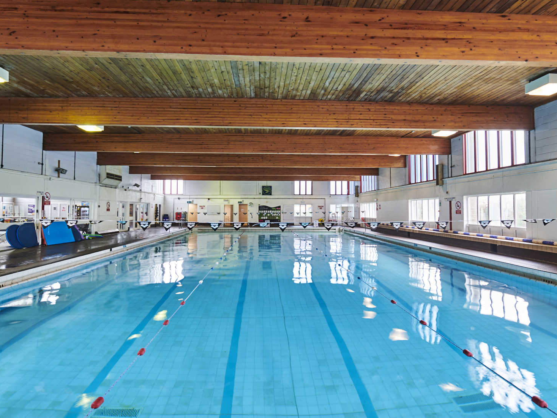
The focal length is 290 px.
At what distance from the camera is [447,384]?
8.51 ft

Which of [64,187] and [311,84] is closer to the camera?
[311,84]

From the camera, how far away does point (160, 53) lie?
3.46 metres

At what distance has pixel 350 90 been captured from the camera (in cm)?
593

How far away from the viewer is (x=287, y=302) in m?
4.76

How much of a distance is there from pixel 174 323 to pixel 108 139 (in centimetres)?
768

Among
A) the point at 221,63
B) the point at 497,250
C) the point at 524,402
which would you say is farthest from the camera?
the point at 497,250

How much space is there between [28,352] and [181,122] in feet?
15.8

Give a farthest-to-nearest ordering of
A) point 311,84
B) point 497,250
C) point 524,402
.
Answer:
point 497,250, point 311,84, point 524,402

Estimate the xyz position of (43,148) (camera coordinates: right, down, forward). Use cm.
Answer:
(-782, -200, 920)

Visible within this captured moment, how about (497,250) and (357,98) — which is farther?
(497,250)

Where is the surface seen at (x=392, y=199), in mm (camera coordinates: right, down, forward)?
(6115, -510, 15696)

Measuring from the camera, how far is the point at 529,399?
95.0 inches

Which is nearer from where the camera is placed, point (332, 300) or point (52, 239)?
point (332, 300)

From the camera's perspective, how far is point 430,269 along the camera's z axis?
726cm

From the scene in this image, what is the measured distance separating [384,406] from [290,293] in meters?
2.98

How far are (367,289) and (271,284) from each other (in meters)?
1.87

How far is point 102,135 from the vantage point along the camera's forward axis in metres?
9.11

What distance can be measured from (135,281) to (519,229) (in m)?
10.1

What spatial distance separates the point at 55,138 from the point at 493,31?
38.0 feet

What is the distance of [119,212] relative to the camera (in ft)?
48.8

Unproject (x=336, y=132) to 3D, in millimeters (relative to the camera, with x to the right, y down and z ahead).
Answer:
(1847, -2494, 9313)

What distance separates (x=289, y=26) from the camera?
3.55 metres
